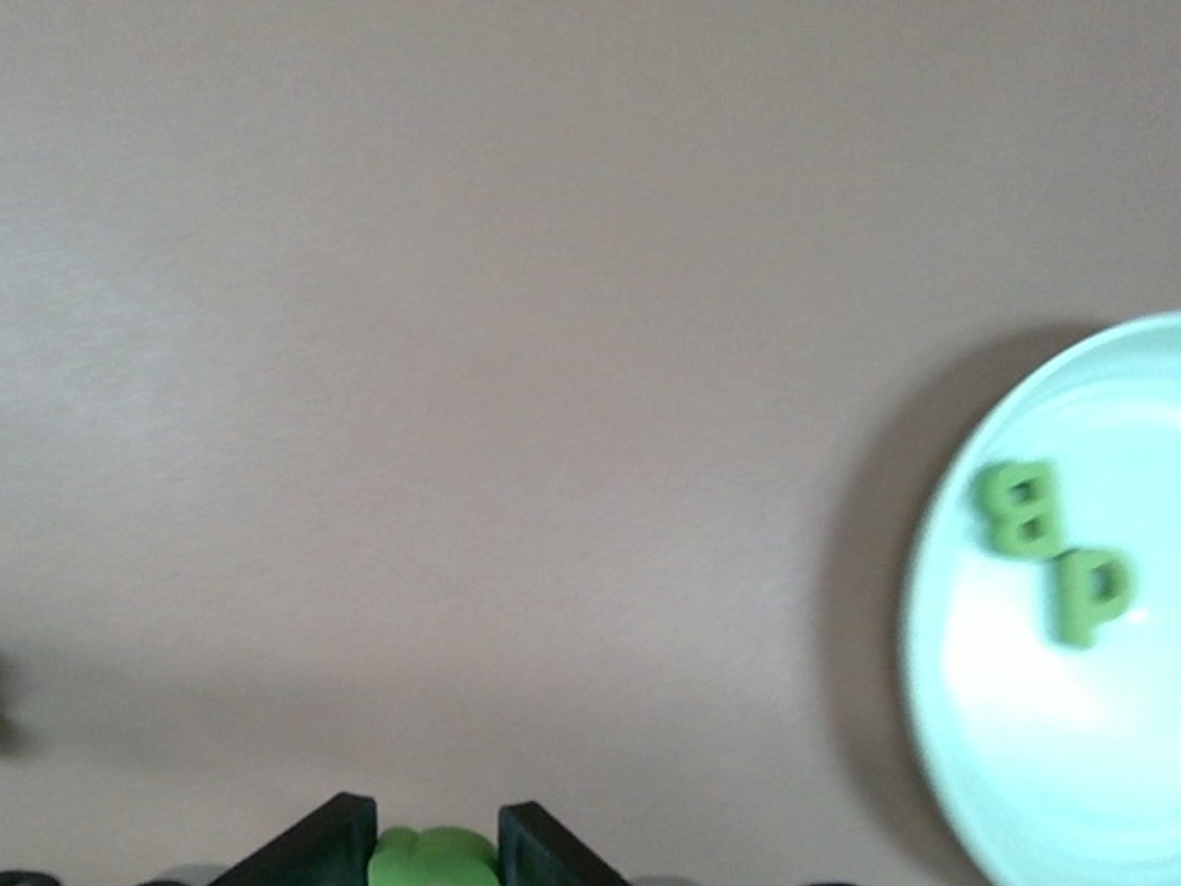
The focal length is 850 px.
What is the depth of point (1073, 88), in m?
0.278
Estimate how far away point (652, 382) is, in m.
0.255
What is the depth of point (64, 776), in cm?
22.9
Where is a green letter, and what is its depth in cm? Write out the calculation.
Pixel: (1016, 490)
Opposite edges: (1015, 465), (1024, 556)
Size in the image = √((1024 − 1015)² + (556 − 465)²) = 91 px
Physical size ≈ 2.9 cm
Depth = focal length × physical size ÷ size in the image = 850 × 2.9 ÷ 91 = 27.1 cm
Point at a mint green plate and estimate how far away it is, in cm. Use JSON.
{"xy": [1049, 741], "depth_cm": 26.9}
